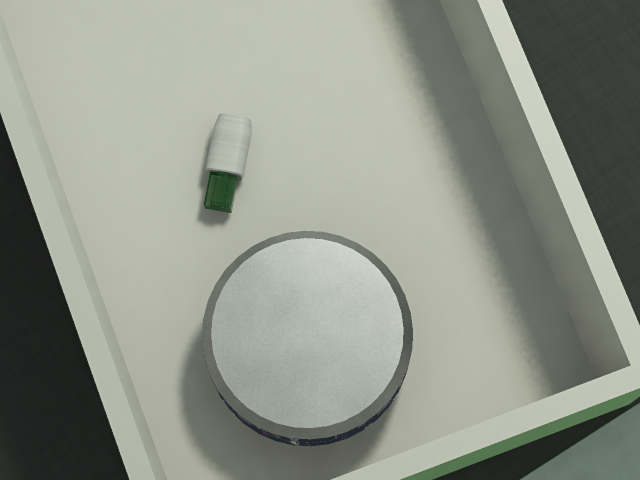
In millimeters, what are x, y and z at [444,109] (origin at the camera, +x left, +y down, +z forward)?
(-54, -56, 758)

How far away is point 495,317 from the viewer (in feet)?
2.423

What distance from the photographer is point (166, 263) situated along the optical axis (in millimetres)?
744

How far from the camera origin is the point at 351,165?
29.65 inches

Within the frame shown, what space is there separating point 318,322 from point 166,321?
0.073 meters

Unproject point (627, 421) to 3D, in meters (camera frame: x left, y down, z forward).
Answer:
(-0.282, 0.167, 1.612)

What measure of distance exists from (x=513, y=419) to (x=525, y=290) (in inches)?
3.81

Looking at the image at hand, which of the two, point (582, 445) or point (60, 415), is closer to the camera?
point (60, 415)

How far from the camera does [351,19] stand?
30.21 inches

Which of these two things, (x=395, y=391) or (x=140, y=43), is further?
(x=140, y=43)

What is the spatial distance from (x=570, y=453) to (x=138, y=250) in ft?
3.061

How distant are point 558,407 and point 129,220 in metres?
0.206

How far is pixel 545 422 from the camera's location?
0.657 metres

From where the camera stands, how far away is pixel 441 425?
2.391ft

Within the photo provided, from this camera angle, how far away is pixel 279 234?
29.39 inches

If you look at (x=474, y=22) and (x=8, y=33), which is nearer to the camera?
(x=474, y=22)

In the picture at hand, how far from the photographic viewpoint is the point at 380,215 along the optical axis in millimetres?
748

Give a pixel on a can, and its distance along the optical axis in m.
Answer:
(307,338), 0.701 m
